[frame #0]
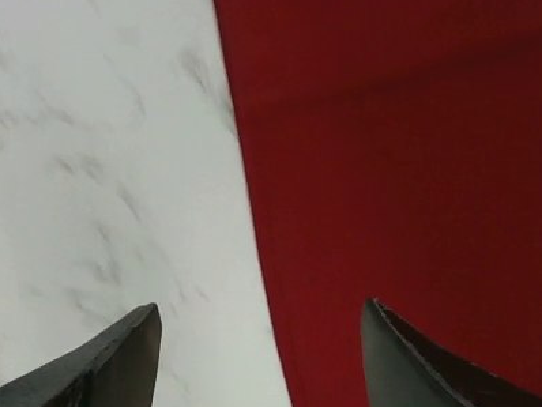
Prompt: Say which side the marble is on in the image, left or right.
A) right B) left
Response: B

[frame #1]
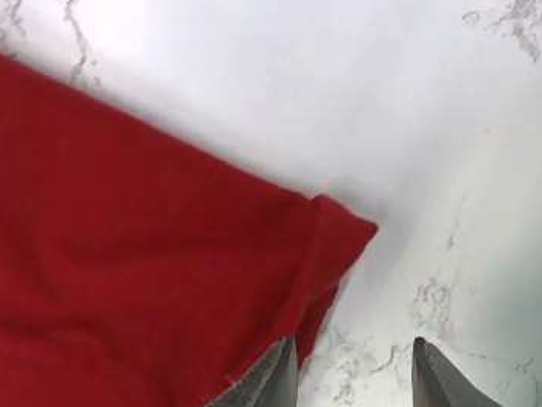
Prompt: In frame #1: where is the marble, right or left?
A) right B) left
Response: A

